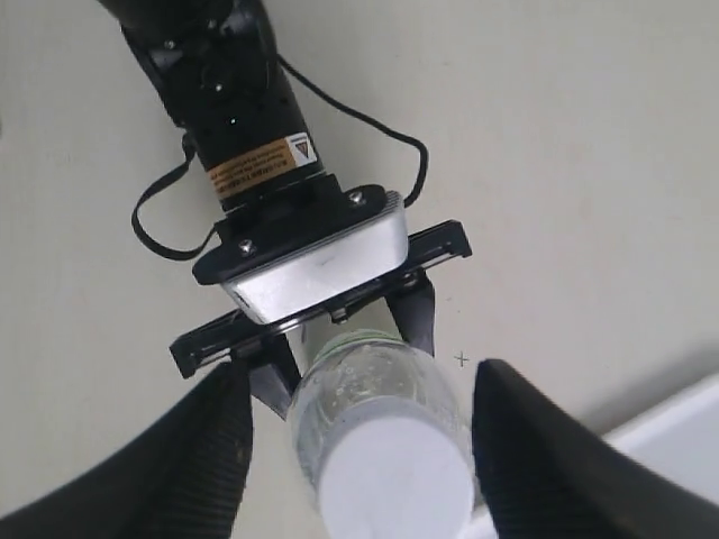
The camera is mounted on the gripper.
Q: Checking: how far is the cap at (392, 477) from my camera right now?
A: approximately 13.3 cm
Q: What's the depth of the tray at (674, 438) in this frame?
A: approximately 37.1 cm
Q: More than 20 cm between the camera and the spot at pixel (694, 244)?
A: yes
